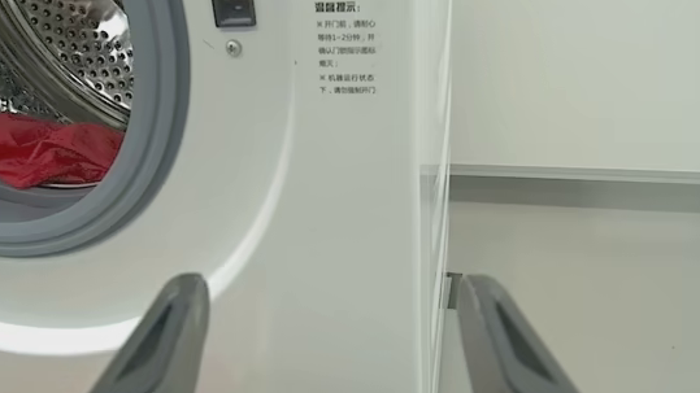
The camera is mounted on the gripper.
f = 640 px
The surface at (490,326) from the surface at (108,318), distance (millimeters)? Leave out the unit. 393
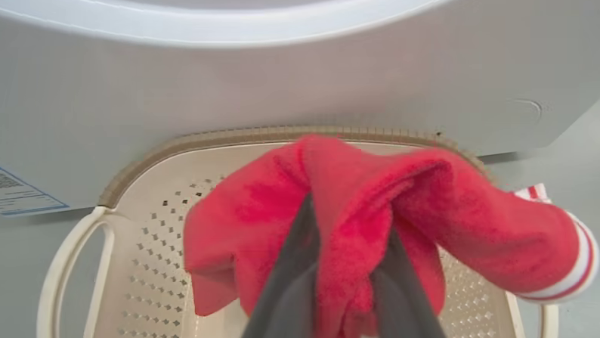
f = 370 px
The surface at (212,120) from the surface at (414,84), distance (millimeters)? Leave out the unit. 145
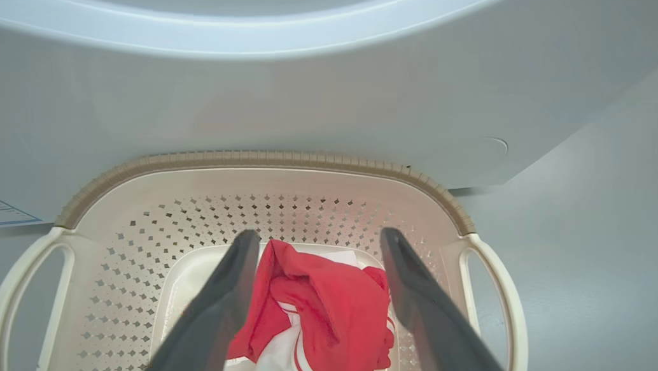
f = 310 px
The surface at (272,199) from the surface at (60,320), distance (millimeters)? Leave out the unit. 158
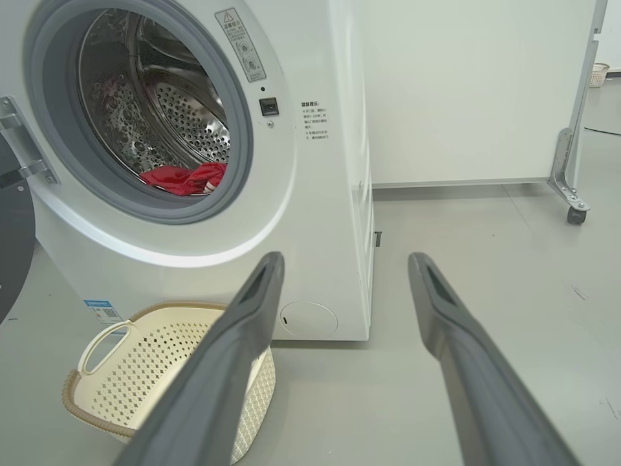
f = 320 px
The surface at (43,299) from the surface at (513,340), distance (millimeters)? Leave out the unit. 1154
